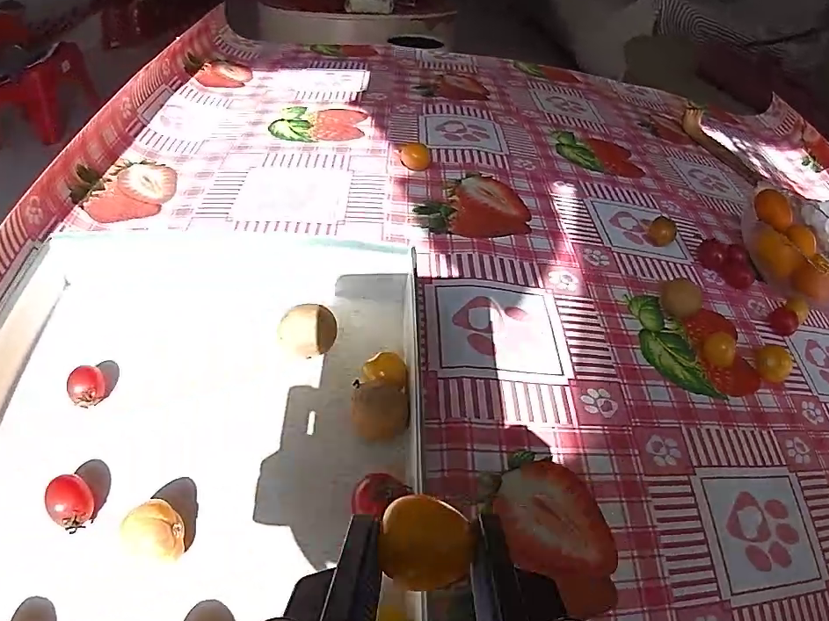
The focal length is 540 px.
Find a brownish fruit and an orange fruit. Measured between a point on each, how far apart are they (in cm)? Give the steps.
Brownish fruit: pixel (379, 406), depth ≈ 21.9 cm
Orange fruit: pixel (423, 541), depth ≈ 11.1 cm
Offset across the image ≈ 3.1 cm
Depth offset = 21.9 - 11.1 = 10.8 cm
Total distance = sqrt(offset across the image^2 + depth offset^2) = sqrt(3.1^2 + 10.8^2) = 11.2 cm
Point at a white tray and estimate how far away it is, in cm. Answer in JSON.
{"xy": [208, 402], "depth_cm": 23.0}
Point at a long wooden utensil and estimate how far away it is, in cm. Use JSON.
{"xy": [692, 120], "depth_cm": 53.4}
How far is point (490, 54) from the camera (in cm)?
205.5
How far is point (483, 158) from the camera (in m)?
0.41
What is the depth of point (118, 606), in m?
0.17
